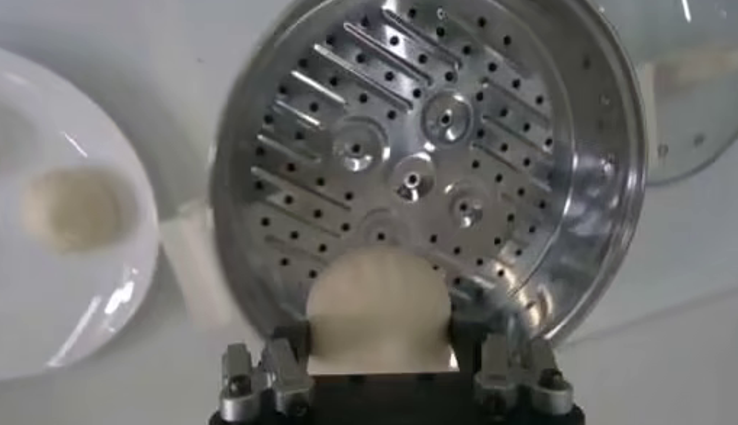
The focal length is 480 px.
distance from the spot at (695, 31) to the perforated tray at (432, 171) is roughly 0.417 m
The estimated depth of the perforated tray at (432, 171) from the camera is 0.376 m.
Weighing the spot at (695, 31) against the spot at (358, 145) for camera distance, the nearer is the spot at (358, 145).
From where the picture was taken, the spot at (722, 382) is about 0.545 m away.
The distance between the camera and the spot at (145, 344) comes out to 0.516 m.
